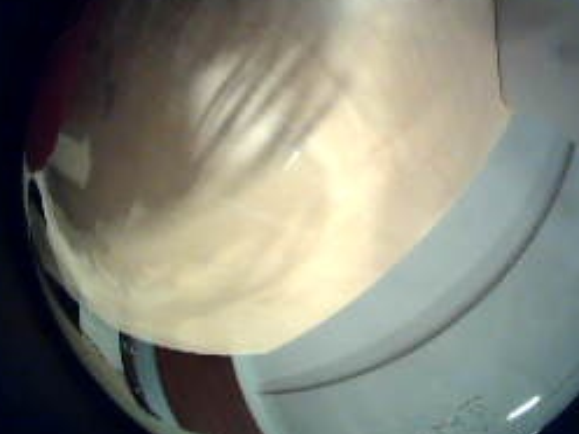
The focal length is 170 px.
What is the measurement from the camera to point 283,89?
5.0 cm

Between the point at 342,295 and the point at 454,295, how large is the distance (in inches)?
20.36

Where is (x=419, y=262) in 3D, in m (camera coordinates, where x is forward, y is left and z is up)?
(0.513, -0.438, -0.187)

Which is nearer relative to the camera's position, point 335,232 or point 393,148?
point 393,148

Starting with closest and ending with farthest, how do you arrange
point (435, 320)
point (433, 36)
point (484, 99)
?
1. point (433, 36)
2. point (484, 99)
3. point (435, 320)

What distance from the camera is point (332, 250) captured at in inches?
4.80

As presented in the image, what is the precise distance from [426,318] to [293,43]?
2.405 ft

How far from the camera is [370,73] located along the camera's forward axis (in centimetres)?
4.8

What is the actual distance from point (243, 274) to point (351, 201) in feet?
0.266

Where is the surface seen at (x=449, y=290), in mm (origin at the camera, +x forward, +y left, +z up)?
(407, -483, -278)

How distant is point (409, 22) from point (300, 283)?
17.7cm

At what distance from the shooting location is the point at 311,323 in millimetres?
241

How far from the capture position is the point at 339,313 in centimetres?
74.4

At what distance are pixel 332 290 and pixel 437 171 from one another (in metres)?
0.147

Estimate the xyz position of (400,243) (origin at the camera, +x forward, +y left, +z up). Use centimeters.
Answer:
(15.2, -10.6, -3.1)

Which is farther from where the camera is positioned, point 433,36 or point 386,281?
point 386,281

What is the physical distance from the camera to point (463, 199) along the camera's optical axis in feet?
1.325

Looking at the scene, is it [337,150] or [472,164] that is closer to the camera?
[337,150]

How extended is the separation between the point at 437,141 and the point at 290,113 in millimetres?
96

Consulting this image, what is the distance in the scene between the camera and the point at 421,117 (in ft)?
0.209

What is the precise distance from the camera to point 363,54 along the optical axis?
42 millimetres

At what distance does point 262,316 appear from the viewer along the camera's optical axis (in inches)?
6.87

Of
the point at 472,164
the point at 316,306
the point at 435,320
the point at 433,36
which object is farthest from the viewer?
the point at 435,320
